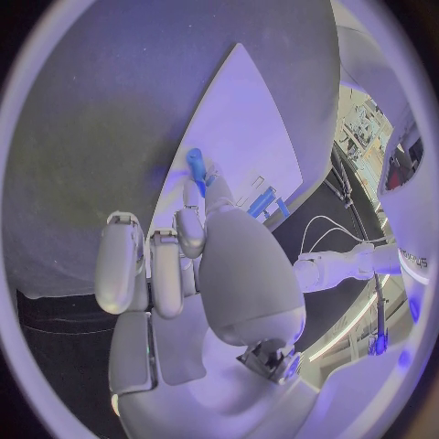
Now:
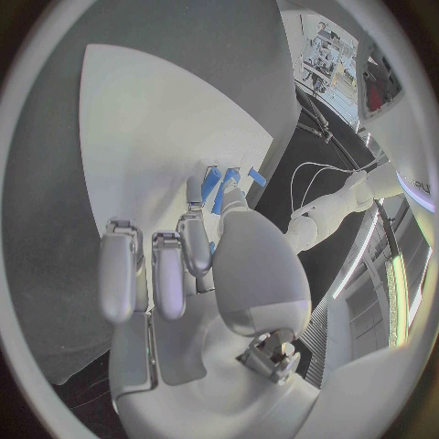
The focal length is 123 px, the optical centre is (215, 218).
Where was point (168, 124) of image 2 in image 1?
[253, 129]
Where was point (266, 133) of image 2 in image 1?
[299, 172]
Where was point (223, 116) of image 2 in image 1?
[281, 144]
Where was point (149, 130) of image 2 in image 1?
[243, 125]
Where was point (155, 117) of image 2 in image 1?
[250, 119]
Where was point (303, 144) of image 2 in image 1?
[325, 199]
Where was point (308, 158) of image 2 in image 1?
[326, 214]
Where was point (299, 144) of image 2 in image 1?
[321, 198]
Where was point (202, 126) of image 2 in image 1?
[268, 144]
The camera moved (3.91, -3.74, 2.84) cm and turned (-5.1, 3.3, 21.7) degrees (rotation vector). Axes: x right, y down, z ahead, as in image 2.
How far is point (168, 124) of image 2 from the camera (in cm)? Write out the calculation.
Same point in image 1: (253, 129)
Lens distortion: too large to triangulate
Depth ≈ 8.4 cm
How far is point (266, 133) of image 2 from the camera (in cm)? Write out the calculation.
Same point in image 1: (299, 172)
Lens distortion: too large to triangulate
Depth ≈ 24.8 cm
